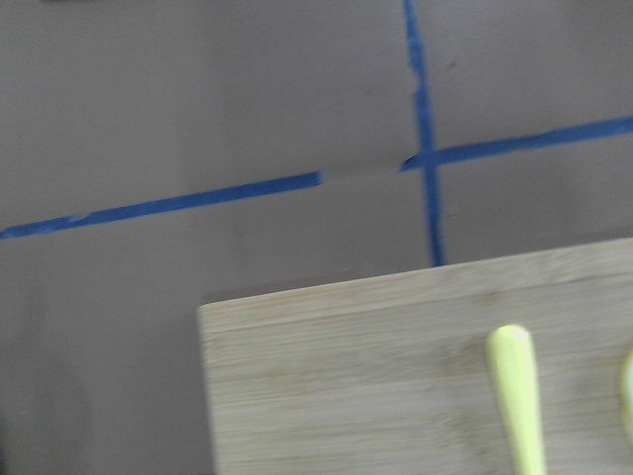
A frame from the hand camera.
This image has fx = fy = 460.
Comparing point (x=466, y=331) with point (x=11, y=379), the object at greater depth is point (x=11, y=379).
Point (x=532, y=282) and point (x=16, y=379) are 0.395 m apart.
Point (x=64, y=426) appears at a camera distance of 0.360 m.
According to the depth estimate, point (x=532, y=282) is 0.273 m from the camera.
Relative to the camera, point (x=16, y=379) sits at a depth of 0.370 m.
